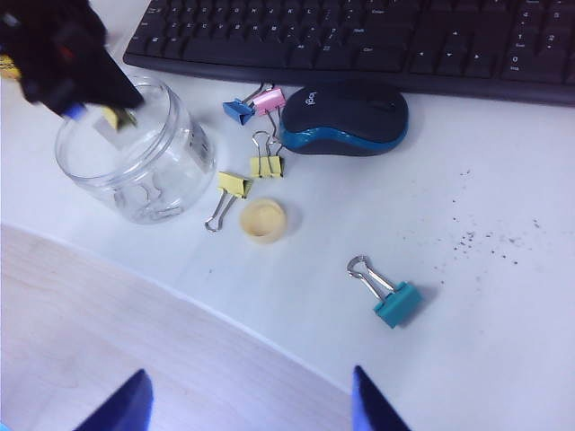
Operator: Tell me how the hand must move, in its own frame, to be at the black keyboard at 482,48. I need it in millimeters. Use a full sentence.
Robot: For the tool tip to get to the black keyboard, move it 139 millimeters right, 29 millimeters up and 253 millimeters forward.
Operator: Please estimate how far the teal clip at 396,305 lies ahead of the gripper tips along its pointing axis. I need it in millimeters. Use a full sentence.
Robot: Along where the gripper points, the separation between its tips and the teal clip at 396,305 is 113 millimeters.
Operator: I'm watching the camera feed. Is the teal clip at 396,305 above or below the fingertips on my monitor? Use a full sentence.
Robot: In the photo, the teal clip at 396,305 is above the fingertips.
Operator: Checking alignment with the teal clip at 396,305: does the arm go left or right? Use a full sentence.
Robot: Compared with the jaws, the teal clip at 396,305 is off to the right.
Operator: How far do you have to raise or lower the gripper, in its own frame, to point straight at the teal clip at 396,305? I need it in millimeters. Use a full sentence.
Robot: The up/down move of the end effector in its own frame that lines it up with the teal clip at 396,305 is 87 millimeters down.
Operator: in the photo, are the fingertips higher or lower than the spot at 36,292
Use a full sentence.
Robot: The fingertips are lower in the photo.
